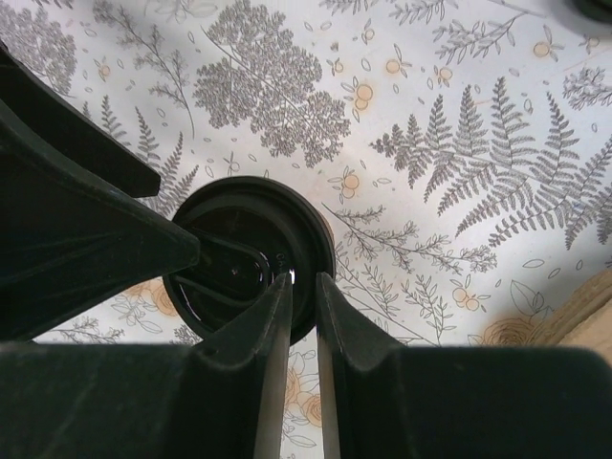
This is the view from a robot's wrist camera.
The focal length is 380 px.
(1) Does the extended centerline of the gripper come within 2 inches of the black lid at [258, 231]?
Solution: Yep
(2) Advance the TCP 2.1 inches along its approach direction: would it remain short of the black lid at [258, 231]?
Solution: Nope
